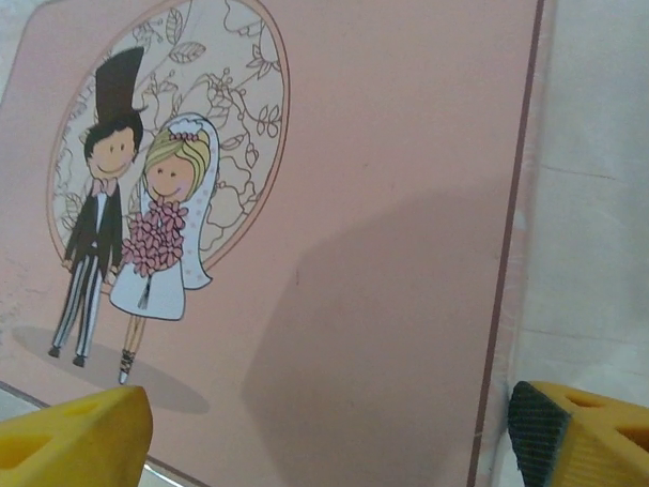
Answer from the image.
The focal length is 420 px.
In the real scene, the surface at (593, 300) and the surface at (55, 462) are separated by 6.6 inches, point to point.
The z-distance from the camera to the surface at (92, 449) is 2.8 inches.
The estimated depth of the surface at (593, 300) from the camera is 6.1 inches.
